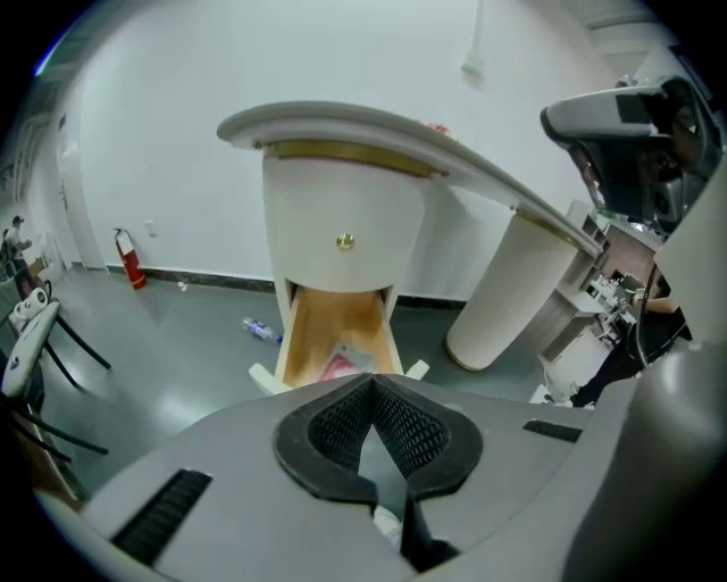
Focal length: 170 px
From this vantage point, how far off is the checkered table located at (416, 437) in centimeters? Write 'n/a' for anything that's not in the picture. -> n/a
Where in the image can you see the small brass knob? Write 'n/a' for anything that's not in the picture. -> (343, 240)
